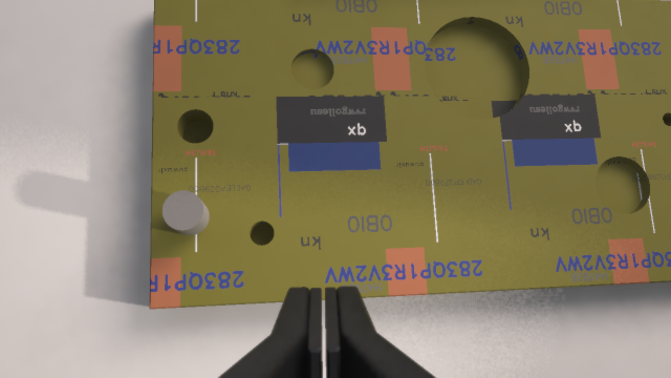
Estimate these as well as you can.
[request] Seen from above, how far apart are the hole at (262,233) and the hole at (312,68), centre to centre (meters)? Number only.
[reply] 0.06
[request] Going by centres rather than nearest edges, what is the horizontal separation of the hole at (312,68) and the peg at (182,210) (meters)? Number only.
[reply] 0.07
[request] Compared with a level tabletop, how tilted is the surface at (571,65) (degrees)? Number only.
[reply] 0
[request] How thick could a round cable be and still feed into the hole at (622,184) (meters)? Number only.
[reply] 0.02
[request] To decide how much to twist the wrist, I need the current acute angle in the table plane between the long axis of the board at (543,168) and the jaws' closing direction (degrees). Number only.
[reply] 2
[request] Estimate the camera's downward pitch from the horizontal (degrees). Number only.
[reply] 77
